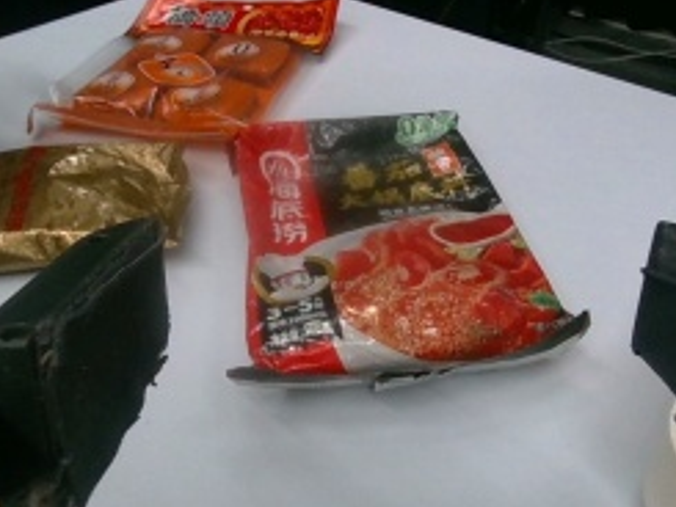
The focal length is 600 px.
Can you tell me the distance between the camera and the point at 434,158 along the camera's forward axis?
1.189ft

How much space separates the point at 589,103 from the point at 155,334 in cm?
44.6

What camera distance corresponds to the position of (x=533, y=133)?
0.421m

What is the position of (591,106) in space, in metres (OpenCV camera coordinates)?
(0.193, -0.113, 0.450)

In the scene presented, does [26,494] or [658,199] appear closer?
[26,494]

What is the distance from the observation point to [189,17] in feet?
1.821

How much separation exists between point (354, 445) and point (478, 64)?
1.208ft

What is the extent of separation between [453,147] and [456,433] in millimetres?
183

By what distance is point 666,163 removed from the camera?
394 mm

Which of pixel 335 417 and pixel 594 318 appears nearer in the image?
pixel 335 417

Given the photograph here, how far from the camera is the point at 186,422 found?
25.4cm

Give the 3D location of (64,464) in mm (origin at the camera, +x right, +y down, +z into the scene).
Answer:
(-30, 23, 67)

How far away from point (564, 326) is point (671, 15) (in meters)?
2.159

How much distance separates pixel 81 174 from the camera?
0.335 metres

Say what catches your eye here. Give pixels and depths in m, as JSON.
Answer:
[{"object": "noodle packet", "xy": [379, 243], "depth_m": 0.290}]

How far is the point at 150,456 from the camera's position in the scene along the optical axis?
0.796ft

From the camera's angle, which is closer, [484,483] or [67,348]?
[67,348]

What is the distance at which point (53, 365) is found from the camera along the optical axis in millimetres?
64
